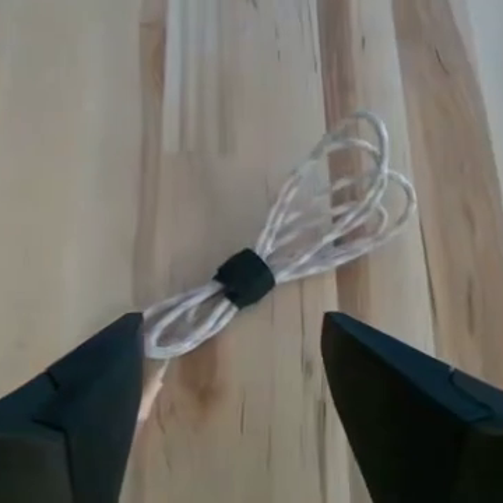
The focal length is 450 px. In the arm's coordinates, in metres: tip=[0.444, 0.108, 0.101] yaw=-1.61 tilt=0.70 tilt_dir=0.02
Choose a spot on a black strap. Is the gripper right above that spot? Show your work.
Black strap: pixel (246, 278)
Spot straight below the gripper: (233, 368)
Gap right in the image: about 0.007 m
Gap up in the image: about 0.037 m
Image right, in the arm's axes = (cos(yaw), sin(yaw)) = (cos(-1.61), sin(-1.61)) = (-0.039, -0.999)
Image up, in the arm's axes = (-sin(yaw), cos(yaw)) = (0.999, -0.039)
Move = gap right * image right + gap up * image up = 0.007 * (-0.039, -0.999) + 0.037 * (0.999, -0.039) = (0.037, -0.008) m
Goal = tip + move = (0.444, 0.108) + (0.037, -0.008) = (0.481, 0.100) m
Length of the move = sqrt(0.037^2 + (-0.008)^2) = 0.038 m
Lined up (within 0.02 m)? 0.038 >= 0.02, so no
